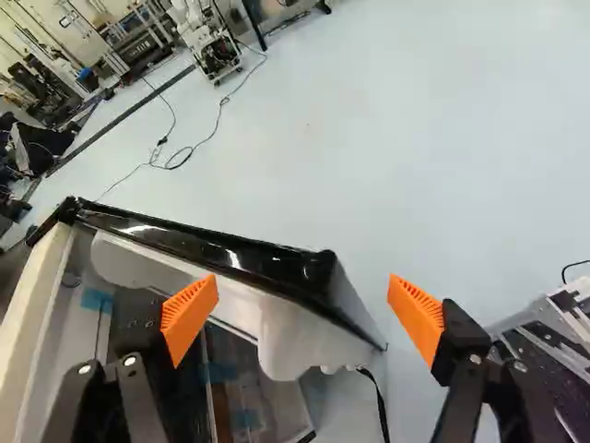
Pixel (x=351, y=27) appears at a camera distance of 2.248 m.
Pixel (x=443, y=161) lies at roughly 1.098 m from the camera.
From the camera's viewpoint, the closer of pixel (x=139, y=141) and pixel (x=97, y=302) is pixel (x=97, y=302).
The depth of pixel (x=150, y=170) is 2.190 m.
Pixel (x=77, y=343) is at a depth of 0.342 m.
From where the picture was taken, pixel (x=475, y=127) is about 1.129 m away.
